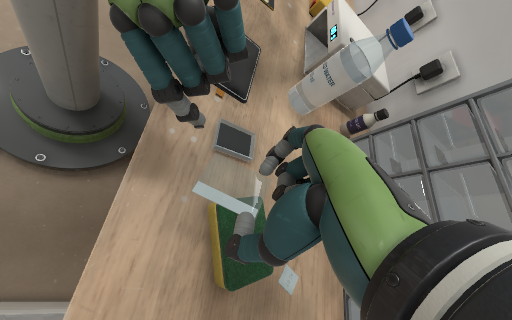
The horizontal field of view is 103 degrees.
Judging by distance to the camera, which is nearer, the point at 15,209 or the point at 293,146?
the point at 293,146

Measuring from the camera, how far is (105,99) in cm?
81.0

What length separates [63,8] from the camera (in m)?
0.41

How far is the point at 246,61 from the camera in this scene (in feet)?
1.19

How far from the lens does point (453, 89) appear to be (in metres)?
0.47

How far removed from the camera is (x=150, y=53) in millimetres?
126

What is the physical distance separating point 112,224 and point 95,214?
803mm

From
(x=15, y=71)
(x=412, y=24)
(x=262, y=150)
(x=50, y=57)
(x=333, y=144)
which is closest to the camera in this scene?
(x=333, y=144)

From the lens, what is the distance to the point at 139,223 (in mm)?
206

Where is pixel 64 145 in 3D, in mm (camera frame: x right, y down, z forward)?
(-726, -55, 771)

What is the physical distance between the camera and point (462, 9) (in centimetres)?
51.4

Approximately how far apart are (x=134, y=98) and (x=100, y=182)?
411mm

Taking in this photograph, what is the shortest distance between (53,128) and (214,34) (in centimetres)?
88.5

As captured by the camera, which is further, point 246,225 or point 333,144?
point 246,225

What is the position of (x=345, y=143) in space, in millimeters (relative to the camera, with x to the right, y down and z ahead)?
(49, -9, 112)

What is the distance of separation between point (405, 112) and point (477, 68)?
0.15m

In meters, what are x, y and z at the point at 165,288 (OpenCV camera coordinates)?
(-0.091, 0.129, 0.204)

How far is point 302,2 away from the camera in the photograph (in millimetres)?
576

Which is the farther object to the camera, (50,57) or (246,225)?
(50,57)

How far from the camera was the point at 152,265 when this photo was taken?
0.666 feet

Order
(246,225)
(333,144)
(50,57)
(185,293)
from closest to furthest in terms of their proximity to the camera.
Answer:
(333,144) < (246,225) < (185,293) < (50,57)

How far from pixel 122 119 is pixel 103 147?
13.8 centimetres

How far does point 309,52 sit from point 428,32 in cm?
36.7
